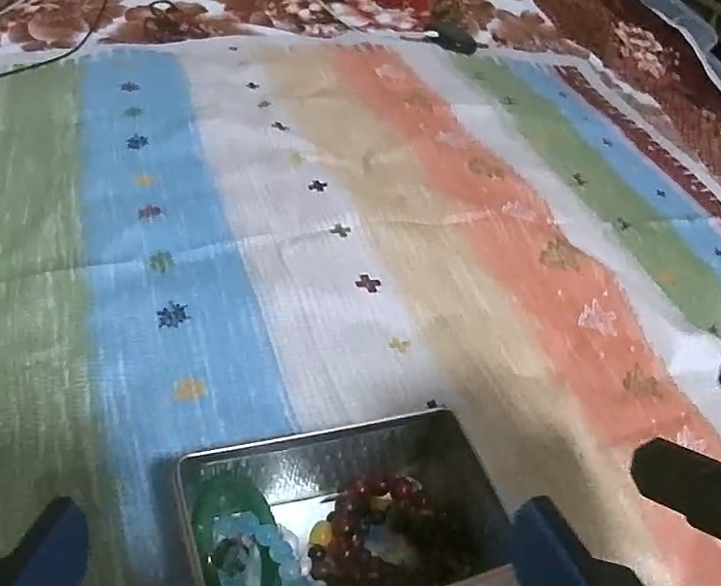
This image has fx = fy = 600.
> Can you tell if the point at (369, 386) is more than 56 cm away from the camera?
no
> Is the point at (472, 125) nearer the camera than the point at (154, 488), or is it the reverse?
The point at (154, 488) is nearer.
> Is the point at (176, 433) further back in the scene than the point at (429, 69)?
no
> Estimate the camera's range to the point at (275, 391). (Unit: centimeters) Roughly is fine.
I'd estimate 36 cm.
> Depth estimate for the point at (560, 344), please. (Unit: centimeters) Roughly is fine.
About 44 cm.
